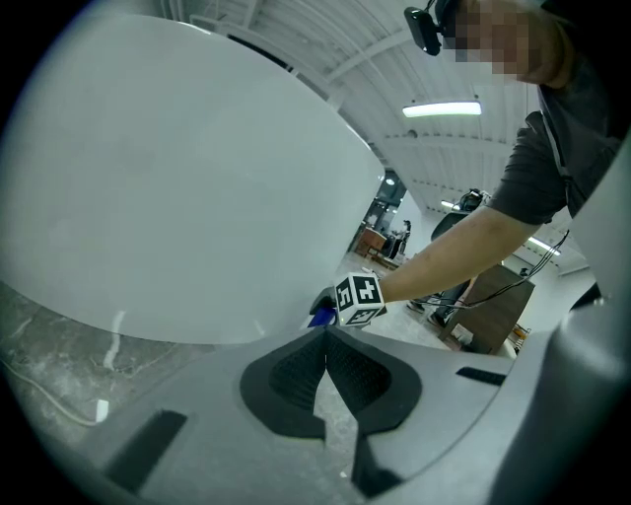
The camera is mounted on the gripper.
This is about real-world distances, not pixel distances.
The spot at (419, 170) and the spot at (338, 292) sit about 4.77 m from each other.
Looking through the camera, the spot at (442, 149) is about 2.21 m away.
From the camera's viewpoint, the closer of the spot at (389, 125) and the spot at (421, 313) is the spot at (421, 313).
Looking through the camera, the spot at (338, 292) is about 0.28 m away.
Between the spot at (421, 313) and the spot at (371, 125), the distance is 3.76 m.
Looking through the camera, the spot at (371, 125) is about 2.67 m away.
